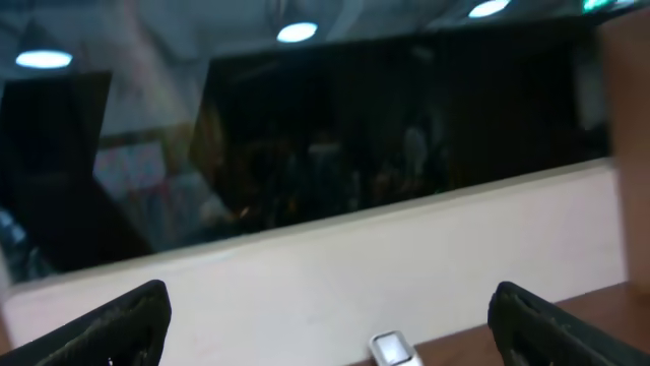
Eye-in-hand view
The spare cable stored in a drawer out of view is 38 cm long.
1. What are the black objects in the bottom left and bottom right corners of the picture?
They are the fingers of the gripper.
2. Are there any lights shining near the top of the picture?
Yes, there are.
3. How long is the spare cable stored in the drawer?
The spare cable is 38 cm long.
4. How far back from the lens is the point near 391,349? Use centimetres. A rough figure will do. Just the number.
77
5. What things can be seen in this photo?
The photo shows a dark glass panel with reflections, a white wall below it, round lights, brown surfaces, a small white and silver object, and two black gripper fingers.
